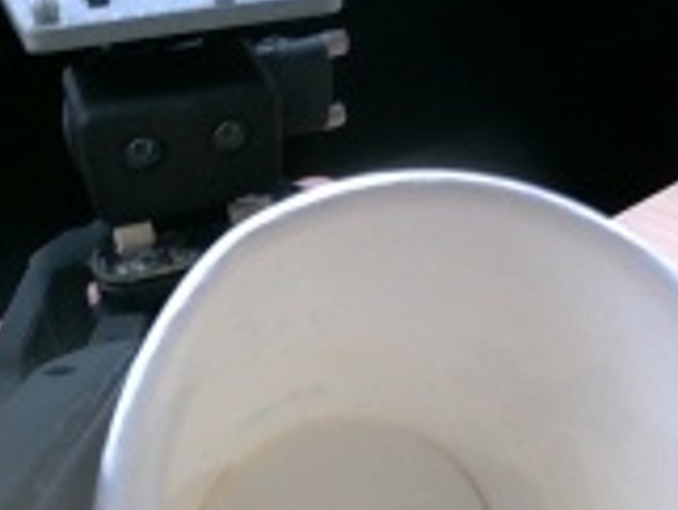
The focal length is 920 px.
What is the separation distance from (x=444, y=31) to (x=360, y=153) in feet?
0.576

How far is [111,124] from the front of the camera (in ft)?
0.652

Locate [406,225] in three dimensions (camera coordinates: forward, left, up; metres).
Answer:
(0.092, -0.007, 0.003)

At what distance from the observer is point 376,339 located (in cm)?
10.8

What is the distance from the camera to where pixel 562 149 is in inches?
46.05

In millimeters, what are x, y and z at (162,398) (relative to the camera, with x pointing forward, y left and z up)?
(81, 15, -13)

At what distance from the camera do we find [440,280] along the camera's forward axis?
0.097 meters

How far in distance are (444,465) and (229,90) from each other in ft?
0.360

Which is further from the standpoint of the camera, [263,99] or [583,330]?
[263,99]

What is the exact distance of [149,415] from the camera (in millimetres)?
79

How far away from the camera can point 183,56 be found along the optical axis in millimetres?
210

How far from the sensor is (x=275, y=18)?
20.5cm

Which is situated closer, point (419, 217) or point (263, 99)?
point (419, 217)

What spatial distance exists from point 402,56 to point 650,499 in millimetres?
1054

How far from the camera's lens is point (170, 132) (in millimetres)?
204

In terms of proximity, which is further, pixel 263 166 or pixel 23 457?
pixel 263 166

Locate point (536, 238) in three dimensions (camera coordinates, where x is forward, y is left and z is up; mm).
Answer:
(91, -20, 2)

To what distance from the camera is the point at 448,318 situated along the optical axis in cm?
10.4

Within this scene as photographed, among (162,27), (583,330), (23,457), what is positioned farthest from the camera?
(162,27)

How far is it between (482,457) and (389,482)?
0.013 meters

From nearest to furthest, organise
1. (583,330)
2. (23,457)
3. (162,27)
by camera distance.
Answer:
(23,457) < (583,330) < (162,27)

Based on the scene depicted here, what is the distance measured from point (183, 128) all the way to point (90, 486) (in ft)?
0.439
